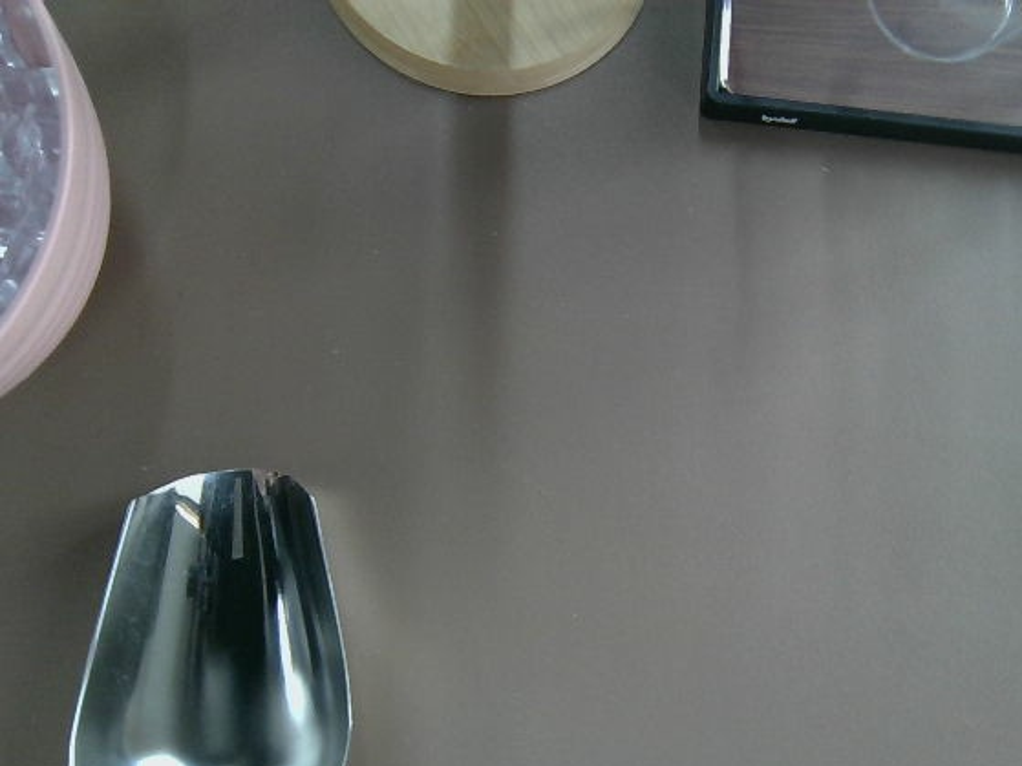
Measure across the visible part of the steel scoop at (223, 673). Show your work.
Actual span ≈ 9.0 cm
Edge pixels: (85, 673), (346, 673)
Span in the image = 346 - 85 = 261 px
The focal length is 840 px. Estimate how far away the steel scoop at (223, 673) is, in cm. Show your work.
Distance = focal length * actual span / span in the image = 840 * 9.0 / 261 = 29.0 cm
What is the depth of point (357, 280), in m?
0.348
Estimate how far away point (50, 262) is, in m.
0.250
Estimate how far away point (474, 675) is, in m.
0.339
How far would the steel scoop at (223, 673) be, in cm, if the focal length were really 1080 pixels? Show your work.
Distance = focal length * actual span / span in the image = 1080 * 9.0 / 261 = 37.2 cm
